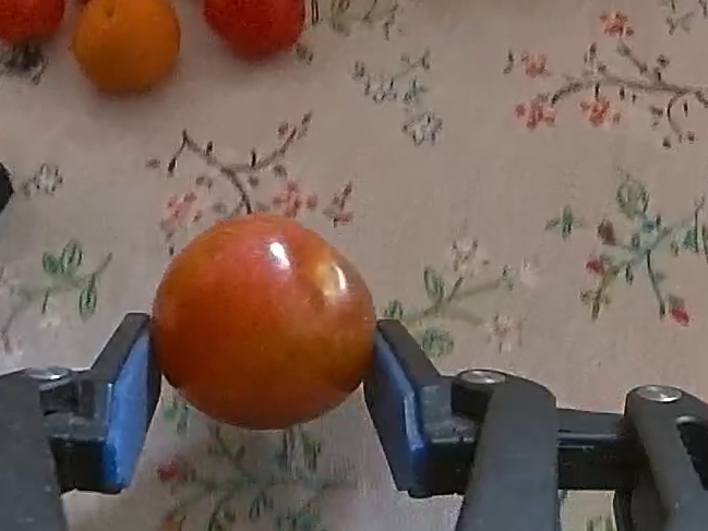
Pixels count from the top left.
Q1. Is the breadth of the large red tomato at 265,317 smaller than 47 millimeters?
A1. yes

